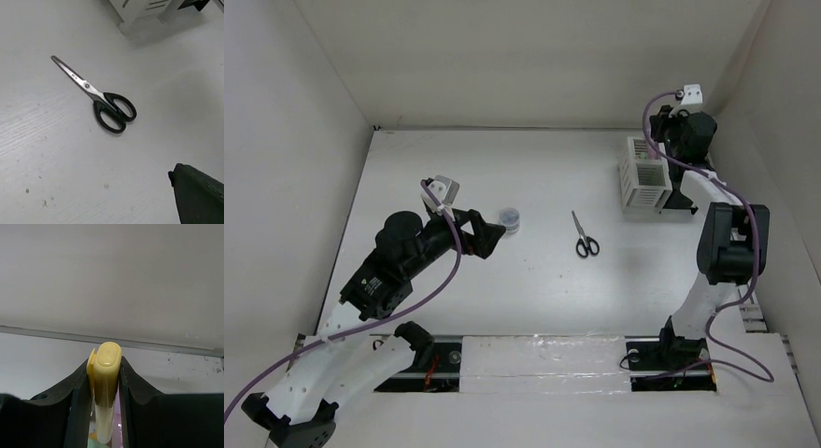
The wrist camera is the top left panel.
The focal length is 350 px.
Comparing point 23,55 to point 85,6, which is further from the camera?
point 85,6

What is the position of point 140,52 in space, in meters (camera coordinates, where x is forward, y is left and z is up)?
(0.620, -0.047, 0.102)

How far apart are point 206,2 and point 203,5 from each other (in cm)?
1.0

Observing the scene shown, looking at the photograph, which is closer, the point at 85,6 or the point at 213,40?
the point at 85,6

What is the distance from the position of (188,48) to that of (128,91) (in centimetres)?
18.3

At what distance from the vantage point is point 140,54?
617 mm

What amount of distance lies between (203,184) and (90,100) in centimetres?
41.6

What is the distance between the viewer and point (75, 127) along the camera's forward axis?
495 mm

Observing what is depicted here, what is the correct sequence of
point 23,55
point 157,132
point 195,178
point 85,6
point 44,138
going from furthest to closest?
1. point 85,6
2. point 157,132
3. point 23,55
4. point 44,138
5. point 195,178

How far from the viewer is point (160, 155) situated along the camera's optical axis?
1.750ft

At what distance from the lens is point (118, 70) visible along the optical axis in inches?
22.83

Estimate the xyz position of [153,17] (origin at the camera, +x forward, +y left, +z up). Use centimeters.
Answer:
(66.4, -7.5, 17.3)

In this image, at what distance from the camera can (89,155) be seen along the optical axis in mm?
483

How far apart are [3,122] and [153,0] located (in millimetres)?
313

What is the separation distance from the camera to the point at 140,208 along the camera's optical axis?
0.477 m

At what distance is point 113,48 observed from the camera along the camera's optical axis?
0.598m

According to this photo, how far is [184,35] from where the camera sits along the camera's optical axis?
0.692 meters

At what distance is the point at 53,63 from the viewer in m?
0.532

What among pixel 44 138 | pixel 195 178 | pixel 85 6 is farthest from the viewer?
pixel 85 6

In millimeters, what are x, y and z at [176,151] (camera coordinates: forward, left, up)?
(550, -99, -61)

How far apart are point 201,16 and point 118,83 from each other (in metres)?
0.285

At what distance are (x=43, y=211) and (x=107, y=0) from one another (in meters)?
0.403
